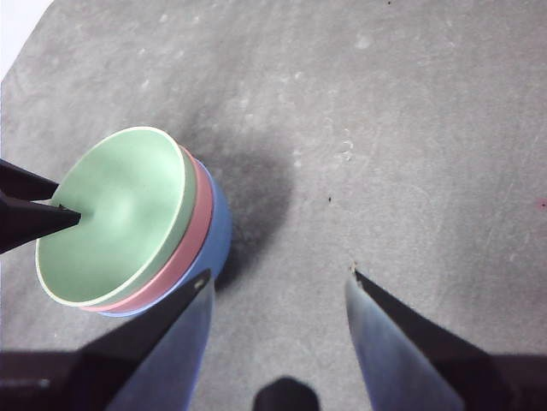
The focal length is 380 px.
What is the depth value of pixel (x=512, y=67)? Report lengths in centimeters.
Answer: ~32.4 cm
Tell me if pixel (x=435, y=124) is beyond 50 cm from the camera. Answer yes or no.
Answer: No
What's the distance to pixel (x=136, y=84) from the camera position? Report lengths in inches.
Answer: ~21.8 in
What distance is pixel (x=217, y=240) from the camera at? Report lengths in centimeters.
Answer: ~29.6 cm
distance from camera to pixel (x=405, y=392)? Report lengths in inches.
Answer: ~2.9 in
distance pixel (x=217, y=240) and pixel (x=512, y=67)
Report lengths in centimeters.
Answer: ~28.3 cm
